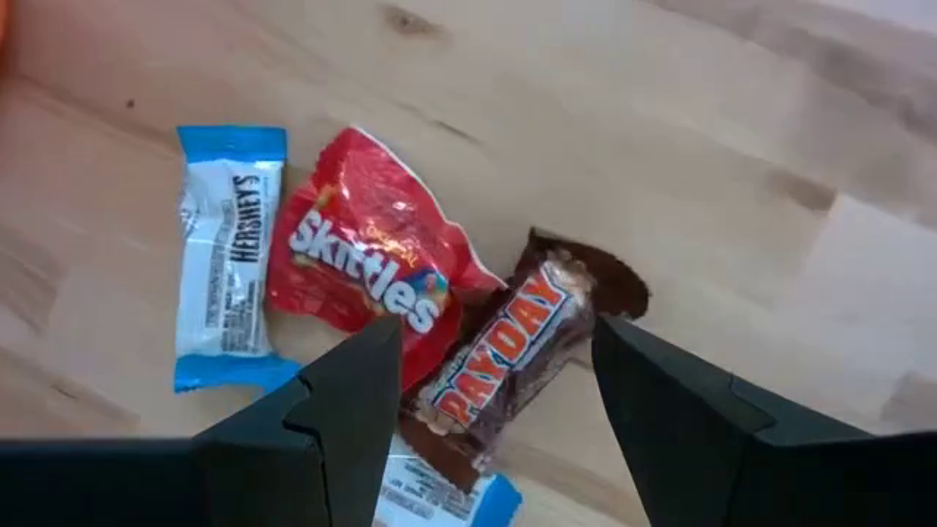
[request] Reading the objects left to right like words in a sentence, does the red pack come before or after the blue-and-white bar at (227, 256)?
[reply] after
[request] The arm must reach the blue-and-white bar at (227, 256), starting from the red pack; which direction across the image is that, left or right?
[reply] left
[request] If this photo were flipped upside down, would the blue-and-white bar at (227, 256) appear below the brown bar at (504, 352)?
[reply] yes
